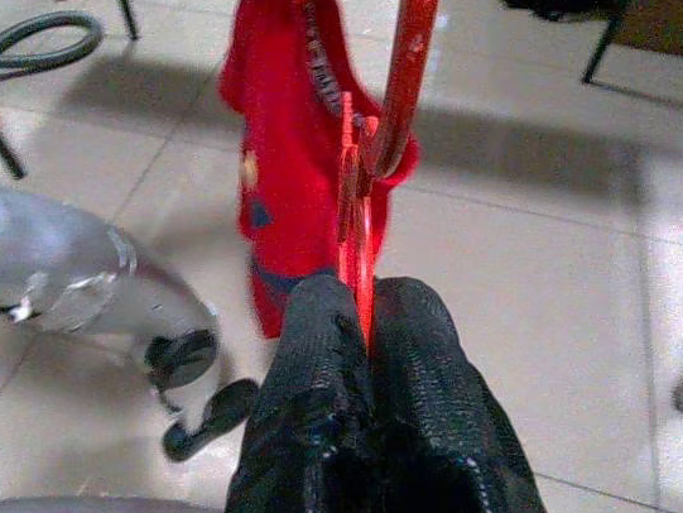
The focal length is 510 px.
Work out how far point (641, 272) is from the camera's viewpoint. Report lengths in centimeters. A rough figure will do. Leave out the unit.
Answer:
100
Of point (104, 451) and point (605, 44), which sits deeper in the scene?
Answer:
point (605, 44)
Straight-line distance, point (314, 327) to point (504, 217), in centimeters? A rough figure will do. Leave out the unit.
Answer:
108
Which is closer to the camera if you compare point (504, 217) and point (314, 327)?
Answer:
point (314, 327)
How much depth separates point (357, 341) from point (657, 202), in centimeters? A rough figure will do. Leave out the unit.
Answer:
102
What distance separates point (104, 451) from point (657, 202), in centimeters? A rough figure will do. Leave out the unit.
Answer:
117
